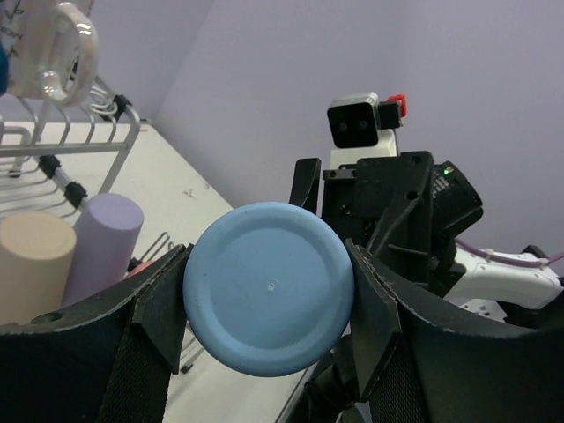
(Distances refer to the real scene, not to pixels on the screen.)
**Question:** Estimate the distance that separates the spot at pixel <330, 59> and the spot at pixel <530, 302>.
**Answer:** About 60 centimeters

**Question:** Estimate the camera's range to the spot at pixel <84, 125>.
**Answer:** About 76 centimeters

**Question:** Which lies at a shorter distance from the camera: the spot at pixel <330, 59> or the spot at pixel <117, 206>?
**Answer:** The spot at pixel <117, 206>

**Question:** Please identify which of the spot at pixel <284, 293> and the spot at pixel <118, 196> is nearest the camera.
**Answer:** The spot at pixel <284, 293>

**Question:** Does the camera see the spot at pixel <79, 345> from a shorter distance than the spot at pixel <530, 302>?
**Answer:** Yep

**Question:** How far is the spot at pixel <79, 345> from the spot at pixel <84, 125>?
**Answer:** About 84 centimeters

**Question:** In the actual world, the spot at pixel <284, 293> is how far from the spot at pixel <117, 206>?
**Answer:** About 33 centimeters

